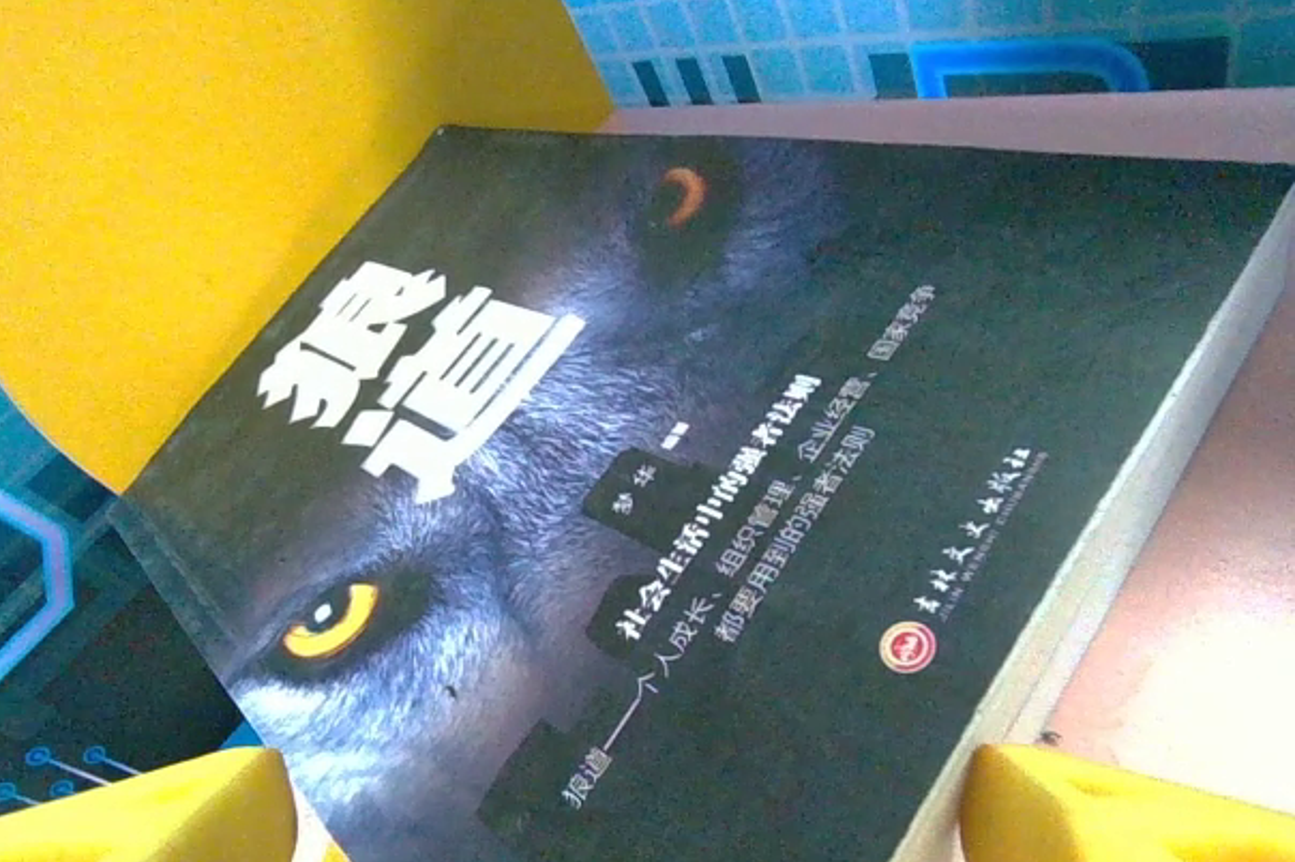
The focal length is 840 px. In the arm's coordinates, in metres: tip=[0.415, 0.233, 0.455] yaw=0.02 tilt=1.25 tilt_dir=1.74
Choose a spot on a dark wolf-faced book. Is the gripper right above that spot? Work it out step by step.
Dark wolf-faced book: pixel (674, 489)
Where the gripper would land: (655, 817)
Gap right in the picture ~ 0.007 m
Gap up in the picture ~ 0.047 m
Picture right, in the arm's axes = (cos(yaw), sin(yaw)) = (cos(0.02), sin(0.02)) = (1.000, 0.020)
Picture up, in the arm's axes = (-sin(yaw), cos(yaw)) = (-0.020, 1.000)
Move = gap right * picture right + gap up * picture up = 0.007 * (1.000, 0.020) + 0.047 * (-0.020, 1.000) = (0.006, 0.047) m
Goal = tip + move = (0.415, 0.233) + (0.006, 0.047) = (0.421, 0.280) m
Length of the move = sqrt(0.006**2 + 0.047**2) = 0.047 m
Lined up (within 0.02 m)? 0.047 >= 0.02, so no
